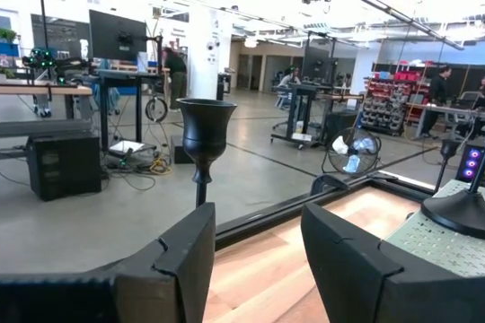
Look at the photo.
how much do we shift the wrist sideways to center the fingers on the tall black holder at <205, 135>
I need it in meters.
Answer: left by 0.024 meters
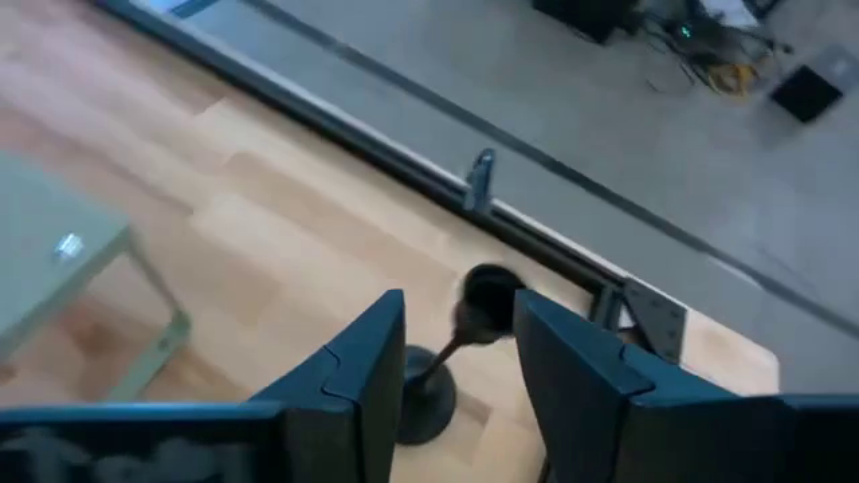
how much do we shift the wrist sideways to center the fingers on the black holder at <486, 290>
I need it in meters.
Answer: right by 0.013 meters
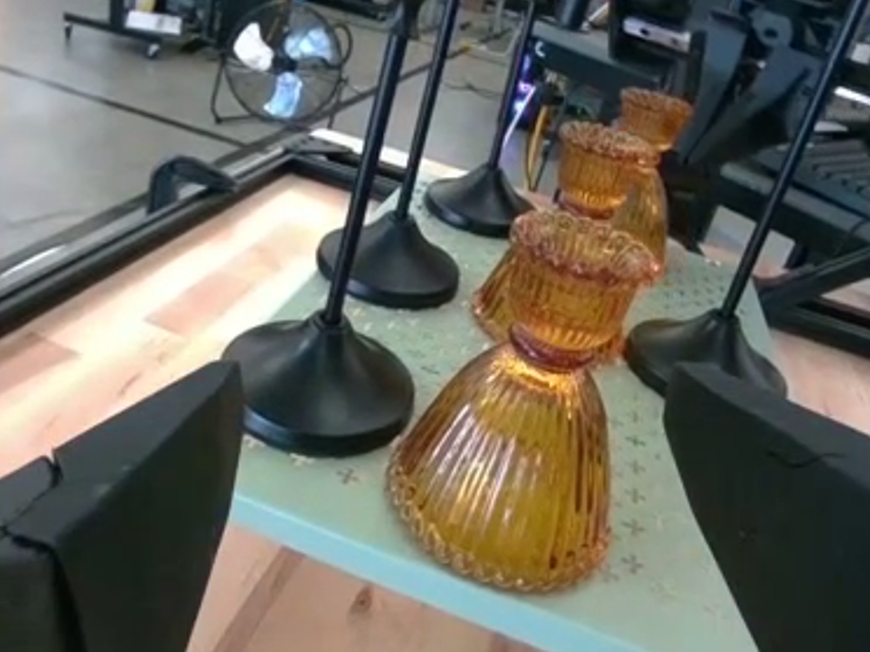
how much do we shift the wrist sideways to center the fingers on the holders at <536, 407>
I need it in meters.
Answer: right by 0.031 meters
